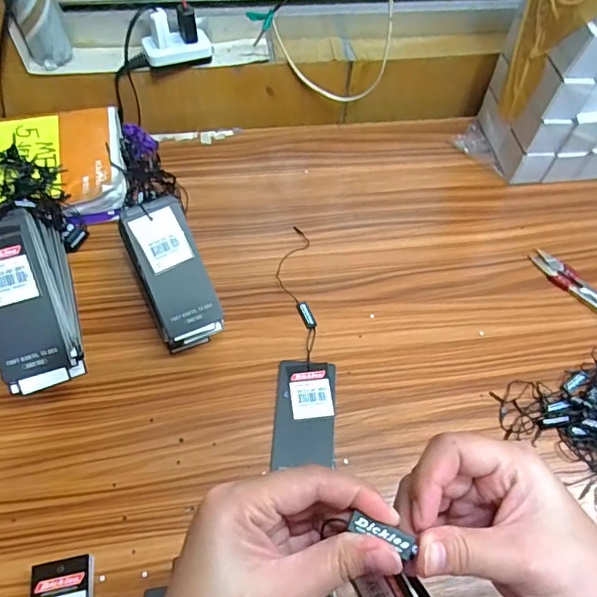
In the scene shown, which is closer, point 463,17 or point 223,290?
point 223,290

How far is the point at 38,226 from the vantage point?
425 mm

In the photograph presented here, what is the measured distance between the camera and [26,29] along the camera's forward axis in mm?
521

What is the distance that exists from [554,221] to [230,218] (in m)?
0.356

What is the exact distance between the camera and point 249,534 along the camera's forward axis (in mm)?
202

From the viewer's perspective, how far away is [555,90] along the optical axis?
492mm

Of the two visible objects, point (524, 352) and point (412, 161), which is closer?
point (524, 352)

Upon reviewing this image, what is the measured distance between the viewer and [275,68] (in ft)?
1.913

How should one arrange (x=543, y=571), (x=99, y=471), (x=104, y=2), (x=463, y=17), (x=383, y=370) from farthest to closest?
1. (x=463, y=17)
2. (x=104, y=2)
3. (x=383, y=370)
4. (x=99, y=471)
5. (x=543, y=571)

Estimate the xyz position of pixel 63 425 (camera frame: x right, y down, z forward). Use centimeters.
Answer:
(-19.3, 10.5, 41.5)

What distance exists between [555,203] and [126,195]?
47.6 cm

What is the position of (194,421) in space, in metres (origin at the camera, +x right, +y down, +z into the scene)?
(-0.086, 0.103, 0.420)

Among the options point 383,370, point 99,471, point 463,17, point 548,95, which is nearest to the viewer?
point 99,471

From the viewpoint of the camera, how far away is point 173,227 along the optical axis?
43.1cm

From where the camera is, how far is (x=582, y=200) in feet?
1.885

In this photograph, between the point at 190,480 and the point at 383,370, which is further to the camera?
the point at 383,370

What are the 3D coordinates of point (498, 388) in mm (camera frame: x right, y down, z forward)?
(177, 80, 447)

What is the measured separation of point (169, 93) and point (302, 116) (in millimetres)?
166

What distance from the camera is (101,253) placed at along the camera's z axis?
51.1 cm

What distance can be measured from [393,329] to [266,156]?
0.868 ft

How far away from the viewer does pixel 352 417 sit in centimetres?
42.7

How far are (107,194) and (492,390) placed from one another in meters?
0.423

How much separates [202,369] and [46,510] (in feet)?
0.514
